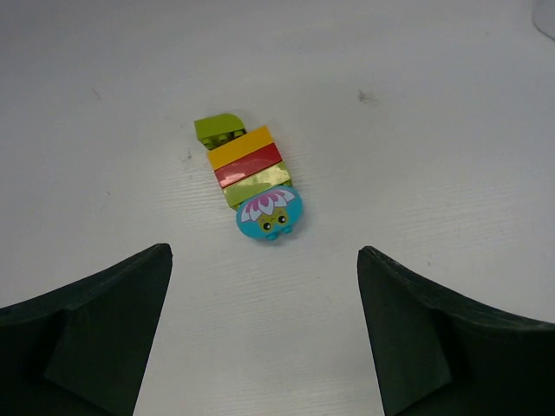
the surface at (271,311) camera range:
0.33m
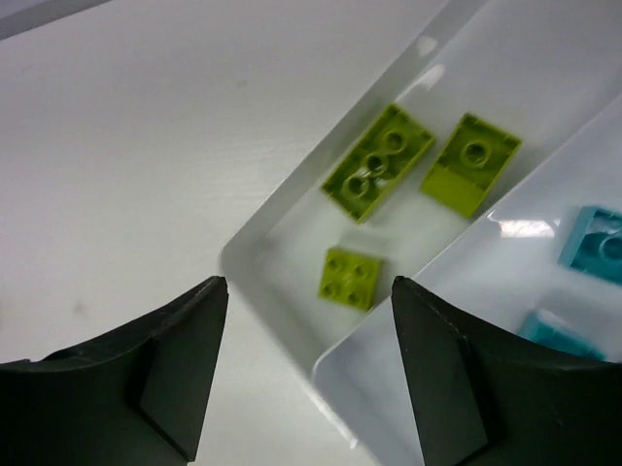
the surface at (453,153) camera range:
0.20m
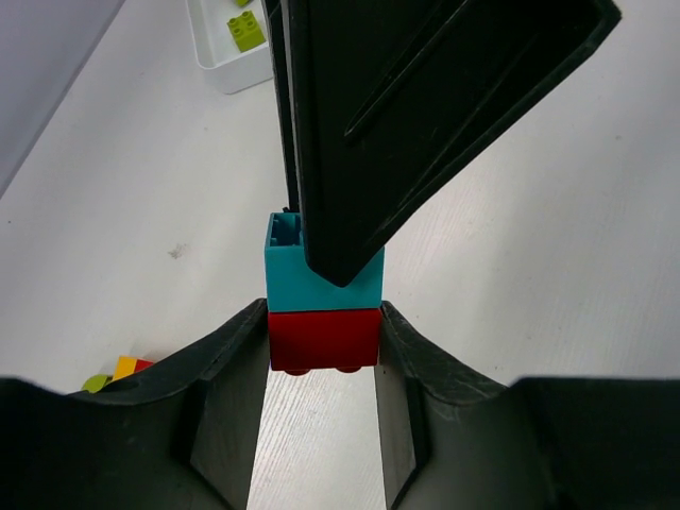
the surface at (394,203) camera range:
0.10m
